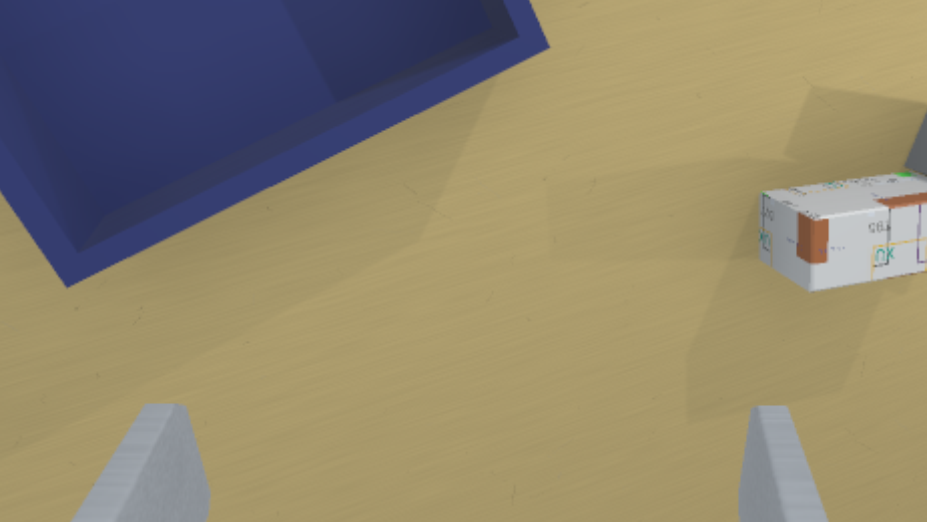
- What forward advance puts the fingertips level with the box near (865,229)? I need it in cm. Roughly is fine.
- 19 centimetres.
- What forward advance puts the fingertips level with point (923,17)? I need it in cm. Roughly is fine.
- 25 centimetres.
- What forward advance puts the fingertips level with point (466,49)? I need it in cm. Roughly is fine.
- 18 centimetres.
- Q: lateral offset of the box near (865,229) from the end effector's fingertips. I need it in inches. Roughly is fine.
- Right by 5 inches.
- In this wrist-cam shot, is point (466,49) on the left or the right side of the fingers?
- Left.
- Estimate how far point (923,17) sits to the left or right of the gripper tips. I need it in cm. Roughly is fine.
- Right by 15 centimetres.
